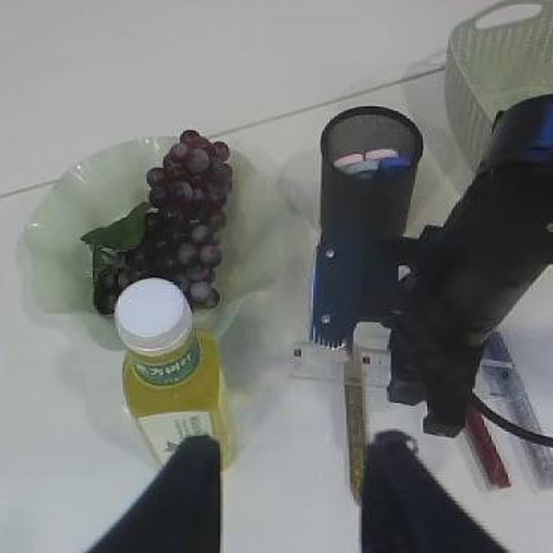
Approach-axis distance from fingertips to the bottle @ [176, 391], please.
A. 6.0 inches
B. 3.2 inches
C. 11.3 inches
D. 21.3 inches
C.
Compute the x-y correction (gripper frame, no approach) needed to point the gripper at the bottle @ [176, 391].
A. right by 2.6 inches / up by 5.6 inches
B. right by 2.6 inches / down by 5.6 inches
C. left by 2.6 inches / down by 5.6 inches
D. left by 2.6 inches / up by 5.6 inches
C.
